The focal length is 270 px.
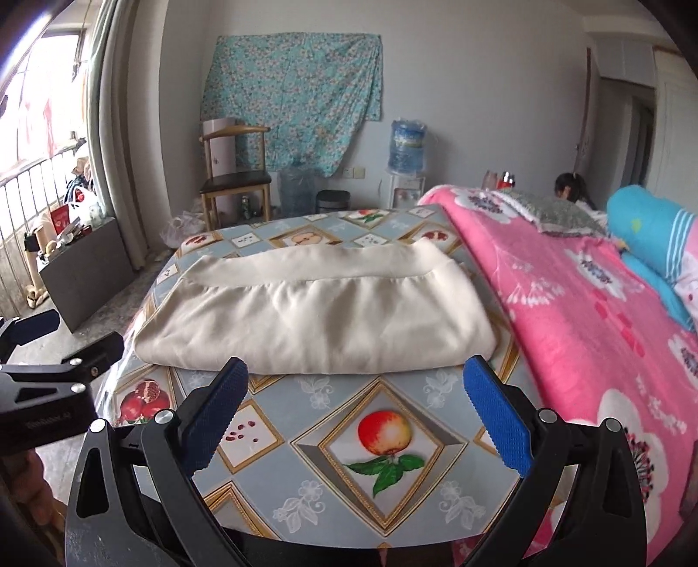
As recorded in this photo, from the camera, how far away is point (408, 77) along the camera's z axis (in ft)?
4.888

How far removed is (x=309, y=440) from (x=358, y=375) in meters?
0.100

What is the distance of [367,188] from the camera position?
1993mm

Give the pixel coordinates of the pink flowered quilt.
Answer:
(585,314)

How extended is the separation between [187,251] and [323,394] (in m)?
0.485

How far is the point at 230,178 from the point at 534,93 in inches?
96.58

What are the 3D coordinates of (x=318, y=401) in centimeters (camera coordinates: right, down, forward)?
(-4.2, 12.7, 27.5)

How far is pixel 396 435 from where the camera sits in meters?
0.243

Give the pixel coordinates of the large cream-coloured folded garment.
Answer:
[319,316]

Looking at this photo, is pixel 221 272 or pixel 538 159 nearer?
pixel 221 272

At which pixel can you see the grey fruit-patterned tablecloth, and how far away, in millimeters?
(306,489), 190 millimeters

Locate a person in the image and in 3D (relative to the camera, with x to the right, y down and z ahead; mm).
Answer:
(572, 188), at (1273, -577, 1120)

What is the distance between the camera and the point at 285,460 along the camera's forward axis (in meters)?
0.212

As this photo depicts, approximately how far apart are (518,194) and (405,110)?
1.314 metres

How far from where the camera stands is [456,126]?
5.622 feet

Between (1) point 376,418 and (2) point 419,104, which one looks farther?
(2) point 419,104

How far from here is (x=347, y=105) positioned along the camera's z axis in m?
1.604

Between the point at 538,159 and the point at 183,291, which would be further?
the point at 538,159

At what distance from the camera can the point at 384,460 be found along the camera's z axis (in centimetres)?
21.9

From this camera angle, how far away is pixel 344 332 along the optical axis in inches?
12.37

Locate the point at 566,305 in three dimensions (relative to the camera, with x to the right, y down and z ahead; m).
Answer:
(0.388, 0.035, 0.382)
